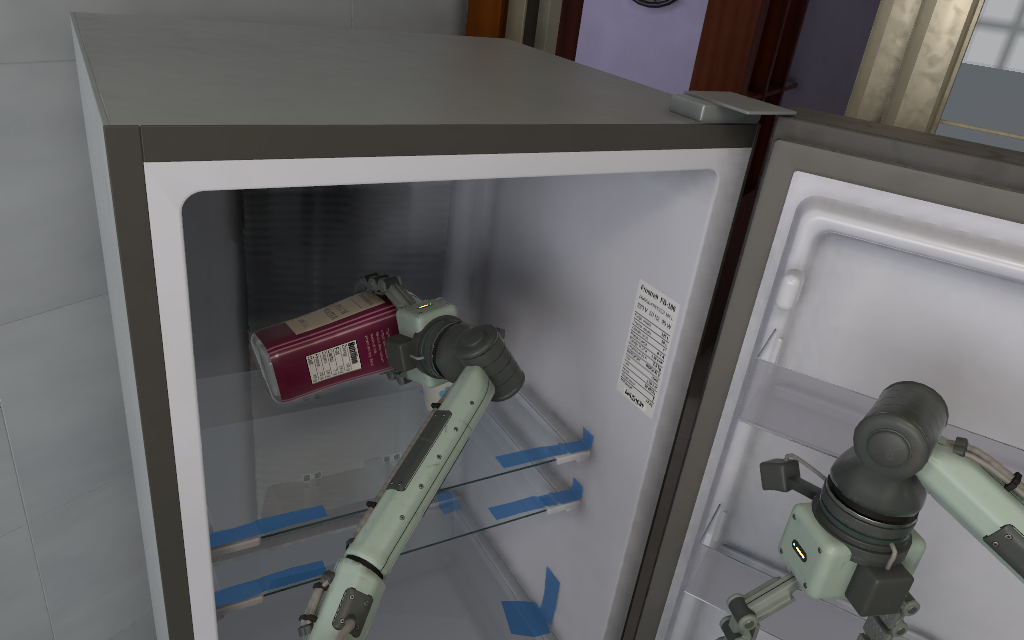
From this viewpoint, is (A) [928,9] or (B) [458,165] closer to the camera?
(B) [458,165]

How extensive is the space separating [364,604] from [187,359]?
22.3 centimetres

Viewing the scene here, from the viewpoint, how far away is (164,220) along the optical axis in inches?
18.61

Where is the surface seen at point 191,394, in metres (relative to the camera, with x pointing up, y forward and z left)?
(-0.054, 0.536, 0.232)

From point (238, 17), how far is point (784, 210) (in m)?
0.792

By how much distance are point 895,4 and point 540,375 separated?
772mm

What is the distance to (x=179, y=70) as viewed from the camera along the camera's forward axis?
59.8 cm

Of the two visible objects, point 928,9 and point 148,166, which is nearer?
point 148,166

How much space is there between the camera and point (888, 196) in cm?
63.7

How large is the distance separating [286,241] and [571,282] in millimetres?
374

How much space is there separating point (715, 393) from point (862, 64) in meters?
0.699

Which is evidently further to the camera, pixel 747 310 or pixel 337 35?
pixel 337 35

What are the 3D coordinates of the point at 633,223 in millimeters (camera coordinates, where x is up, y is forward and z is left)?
(107, 820, -135)

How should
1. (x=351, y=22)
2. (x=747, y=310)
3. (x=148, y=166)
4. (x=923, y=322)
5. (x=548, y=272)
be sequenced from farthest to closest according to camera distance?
(x=351, y=22)
(x=548, y=272)
(x=747, y=310)
(x=923, y=322)
(x=148, y=166)

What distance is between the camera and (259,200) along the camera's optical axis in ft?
3.026

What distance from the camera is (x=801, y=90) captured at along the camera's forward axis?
140.51 inches

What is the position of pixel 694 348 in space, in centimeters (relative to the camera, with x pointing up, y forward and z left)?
(-3.1, 80.2, -19.8)

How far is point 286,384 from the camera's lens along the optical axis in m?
0.803

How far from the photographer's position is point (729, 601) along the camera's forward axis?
56.9 cm

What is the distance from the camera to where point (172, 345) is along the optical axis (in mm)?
513

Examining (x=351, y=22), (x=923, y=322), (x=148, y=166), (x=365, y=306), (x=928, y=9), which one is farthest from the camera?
(x=351, y=22)

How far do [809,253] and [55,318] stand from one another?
912mm

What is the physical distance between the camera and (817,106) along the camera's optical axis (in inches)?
139.88
